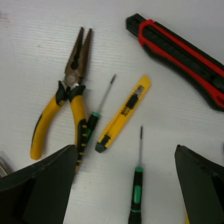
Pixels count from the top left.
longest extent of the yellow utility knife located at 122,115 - 10.1 cm.
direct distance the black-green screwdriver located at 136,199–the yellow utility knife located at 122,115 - 9.8 cm.
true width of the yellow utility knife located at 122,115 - 1.5 cm.
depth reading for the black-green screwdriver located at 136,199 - 22.9 cm.
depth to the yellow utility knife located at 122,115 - 23.0 cm.
